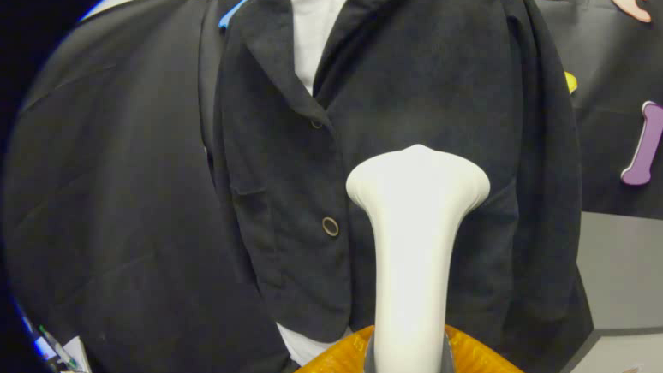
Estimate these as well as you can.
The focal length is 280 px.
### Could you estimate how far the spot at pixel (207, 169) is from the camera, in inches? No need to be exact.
37

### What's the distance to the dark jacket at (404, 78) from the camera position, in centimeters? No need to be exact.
23

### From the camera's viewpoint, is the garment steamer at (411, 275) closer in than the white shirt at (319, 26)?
Yes.

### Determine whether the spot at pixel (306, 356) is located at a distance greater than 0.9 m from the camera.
No.

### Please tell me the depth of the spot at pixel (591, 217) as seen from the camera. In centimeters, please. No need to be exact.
30

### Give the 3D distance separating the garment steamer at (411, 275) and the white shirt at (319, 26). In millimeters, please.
314

